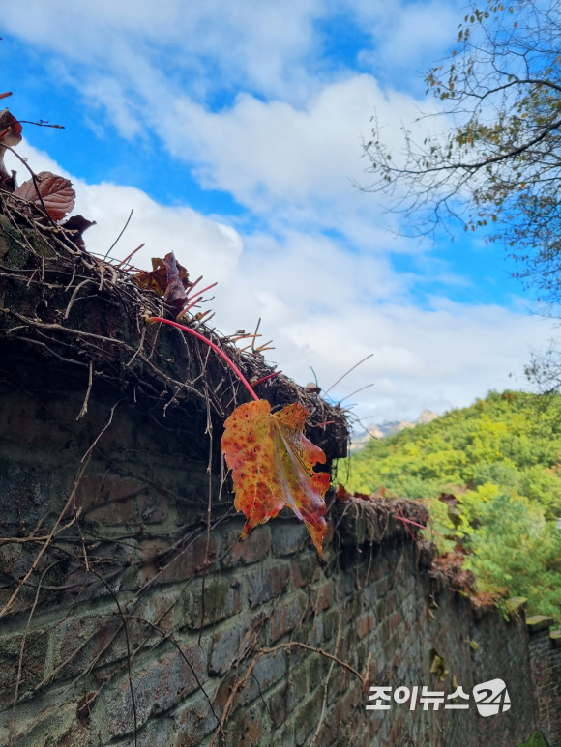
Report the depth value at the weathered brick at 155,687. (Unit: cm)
About 72.9cm
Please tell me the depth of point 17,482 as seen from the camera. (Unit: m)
About 0.608m
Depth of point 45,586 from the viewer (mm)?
About 615mm
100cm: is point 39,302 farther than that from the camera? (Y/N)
N
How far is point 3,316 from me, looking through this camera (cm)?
About 55.1cm
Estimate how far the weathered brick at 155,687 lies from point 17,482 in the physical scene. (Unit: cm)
About 30.5cm
